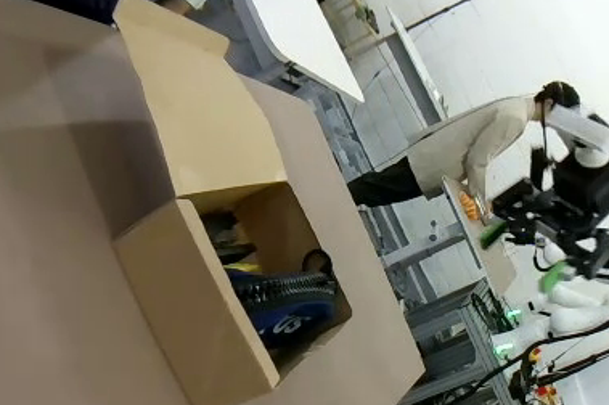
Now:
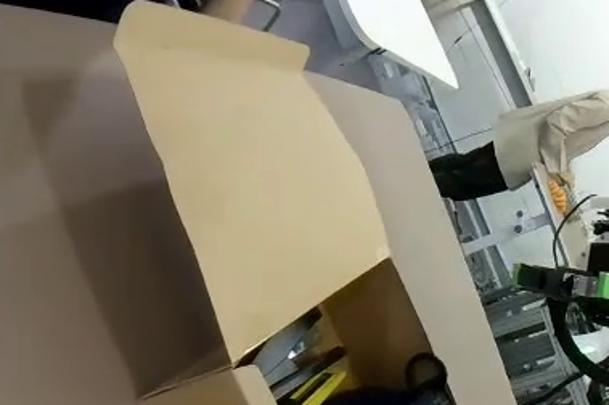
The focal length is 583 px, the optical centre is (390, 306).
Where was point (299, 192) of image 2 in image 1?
[220, 120]
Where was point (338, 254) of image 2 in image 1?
[246, 163]
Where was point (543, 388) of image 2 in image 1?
[467, 386]
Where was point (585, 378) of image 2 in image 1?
[506, 373]
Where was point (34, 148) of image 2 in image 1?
[51, 86]
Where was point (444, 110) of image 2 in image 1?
[366, 142]
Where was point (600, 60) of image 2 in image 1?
[511, 85]
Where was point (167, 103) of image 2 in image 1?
[141, 52]
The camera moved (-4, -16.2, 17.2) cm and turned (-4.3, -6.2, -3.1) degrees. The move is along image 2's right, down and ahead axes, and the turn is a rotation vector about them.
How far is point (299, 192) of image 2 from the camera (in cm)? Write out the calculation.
In image 1: (220, 120)
Lens distortion: too large to triangulate
Depth by eye ≈ 38.6 cm
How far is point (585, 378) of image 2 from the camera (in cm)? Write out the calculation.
In image 1: (506, 373)
Lens distortion: too large to triangulate
Depth by eye ≈ 236.0 cm
